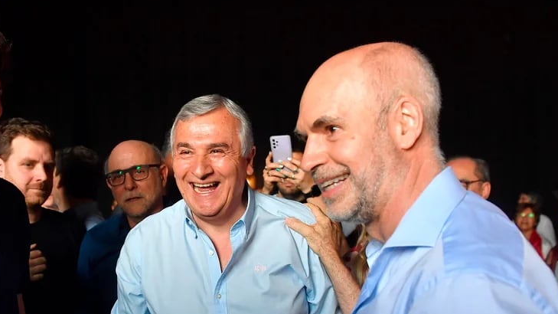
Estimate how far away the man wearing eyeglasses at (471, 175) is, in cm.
285.7
